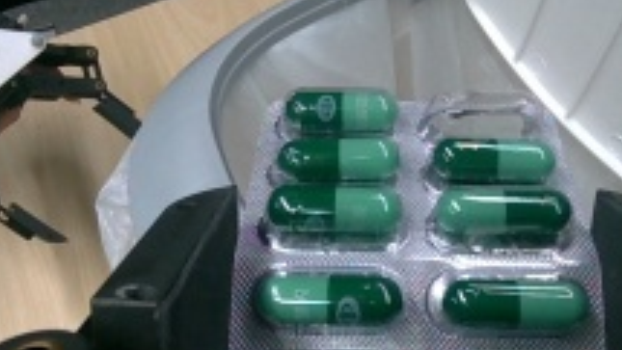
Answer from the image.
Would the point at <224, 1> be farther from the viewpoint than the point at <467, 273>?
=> Yes
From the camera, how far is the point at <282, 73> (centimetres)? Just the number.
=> 25.4
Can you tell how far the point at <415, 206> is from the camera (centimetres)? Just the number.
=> 9.0
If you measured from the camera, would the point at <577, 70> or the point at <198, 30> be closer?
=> point at <577, 70>
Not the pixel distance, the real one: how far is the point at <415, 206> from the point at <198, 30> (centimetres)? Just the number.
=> 51.9
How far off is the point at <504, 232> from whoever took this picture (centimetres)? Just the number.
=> 8.5
